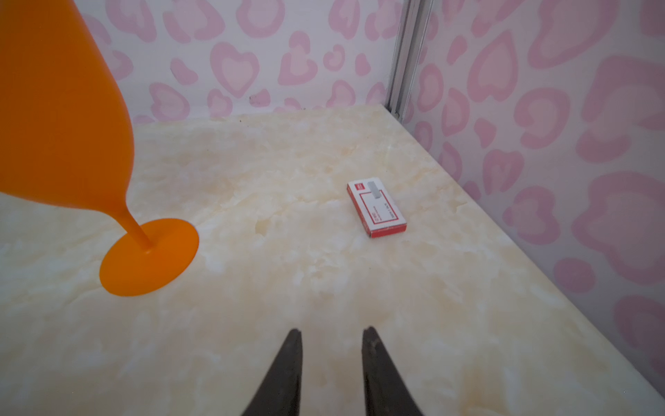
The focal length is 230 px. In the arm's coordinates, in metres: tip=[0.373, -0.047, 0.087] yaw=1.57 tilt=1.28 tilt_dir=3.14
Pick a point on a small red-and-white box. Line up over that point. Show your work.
Small red-and-white box: at (384, 221)
Spot straight below the gripper: (328, 389)
Error right in the picture ≈ 0.053 m
Error up in the picture ≈ 0.126 m
Picture right, in the arm's axes = (cos(yaw), sin(yaw)) = (cos(1.57), sin(1.57)) = (0.001, 1.000)
Picture up, in the arm's axes = (-sin(yaw), cos(yaw)) = (-1.000, 0.001)
Move = error right * picture right + error up * picture up = 0.053 * (0.001, 1.000) + 0.126 * (-1.000, 0.001) = (-0.126, 0.053) m
New position = tip + move = (0.373, -0.047) + (-0.126, 0.053) = (0.247, 0.006) m
Length of the move = sqrt((-0.126)^2 + 0.053^2) = 0.137 m
Lined up to begin with (within 0.02 m)? 0.137 >= 0.02, so no
